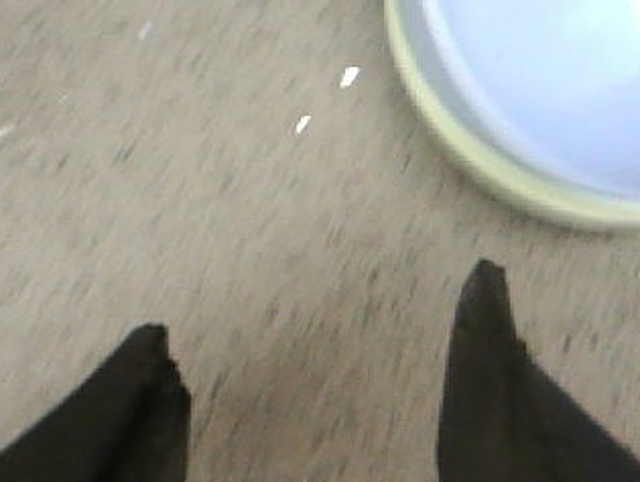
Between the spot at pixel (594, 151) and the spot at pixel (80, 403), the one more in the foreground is the spot at pixel (80, 403).
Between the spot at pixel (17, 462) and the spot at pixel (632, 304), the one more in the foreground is the spot at pixel (17, 462).
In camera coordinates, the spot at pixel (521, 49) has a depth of 31 centimetres.
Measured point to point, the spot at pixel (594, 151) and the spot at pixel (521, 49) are 4 centimetres apart.
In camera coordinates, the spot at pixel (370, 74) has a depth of 33 centimetres.
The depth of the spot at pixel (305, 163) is 32 centimetres.
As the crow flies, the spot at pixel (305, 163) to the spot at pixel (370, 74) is 4 centimetres.
